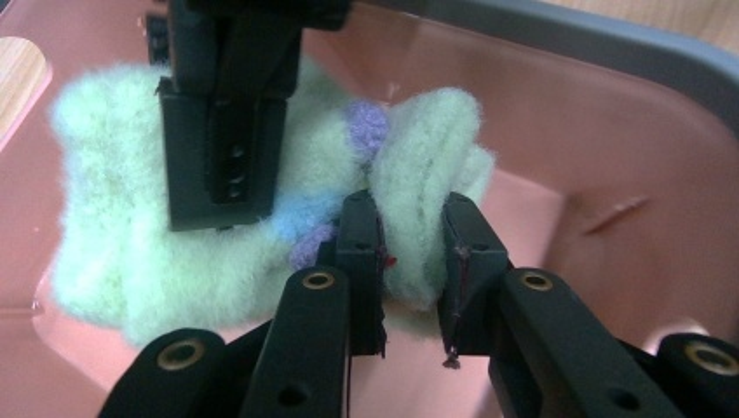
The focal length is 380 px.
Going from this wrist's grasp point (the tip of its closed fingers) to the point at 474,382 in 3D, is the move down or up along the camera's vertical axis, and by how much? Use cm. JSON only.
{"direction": "down", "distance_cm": 6.1}

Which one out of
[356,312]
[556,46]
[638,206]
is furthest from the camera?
[638,206]

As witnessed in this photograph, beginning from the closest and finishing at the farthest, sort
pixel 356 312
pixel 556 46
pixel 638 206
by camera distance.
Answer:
pixel 356 312
pixel 556 46
pixel 638 206

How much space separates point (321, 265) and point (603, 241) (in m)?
0.12

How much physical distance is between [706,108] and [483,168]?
0.06 metres

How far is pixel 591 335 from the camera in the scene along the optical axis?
5.7cm

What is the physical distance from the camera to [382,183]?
9.4 centimetres

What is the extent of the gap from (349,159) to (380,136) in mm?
11

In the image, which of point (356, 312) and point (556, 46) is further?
point (556, 46)

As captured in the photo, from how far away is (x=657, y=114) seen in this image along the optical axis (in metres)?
0.10

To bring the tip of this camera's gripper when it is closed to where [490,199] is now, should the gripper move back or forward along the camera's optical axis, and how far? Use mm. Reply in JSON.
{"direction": "forward", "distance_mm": 52}

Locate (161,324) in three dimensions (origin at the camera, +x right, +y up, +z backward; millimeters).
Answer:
(-44, -24, -79)

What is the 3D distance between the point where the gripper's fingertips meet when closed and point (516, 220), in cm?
7.1

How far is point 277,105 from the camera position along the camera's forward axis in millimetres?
67

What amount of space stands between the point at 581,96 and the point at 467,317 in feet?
0.24

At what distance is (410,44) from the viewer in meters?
0.13

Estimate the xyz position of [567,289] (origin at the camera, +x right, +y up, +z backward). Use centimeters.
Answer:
(3.6, -1.5, -6.8)

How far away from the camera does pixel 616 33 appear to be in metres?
0.09

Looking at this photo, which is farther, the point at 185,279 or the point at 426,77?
the point at 426,77

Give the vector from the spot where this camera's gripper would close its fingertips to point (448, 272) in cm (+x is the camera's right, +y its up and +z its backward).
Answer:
(0.8, -0.7, 2.8)

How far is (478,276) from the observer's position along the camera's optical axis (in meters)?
0.08

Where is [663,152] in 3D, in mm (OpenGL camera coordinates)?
(81, 16, -103)

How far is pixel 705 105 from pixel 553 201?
0.08 metres

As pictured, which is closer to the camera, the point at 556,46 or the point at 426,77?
the point at 556,46

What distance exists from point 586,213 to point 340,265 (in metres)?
0.12

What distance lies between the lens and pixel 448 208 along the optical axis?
93 mm

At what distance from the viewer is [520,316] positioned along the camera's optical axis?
64 mm
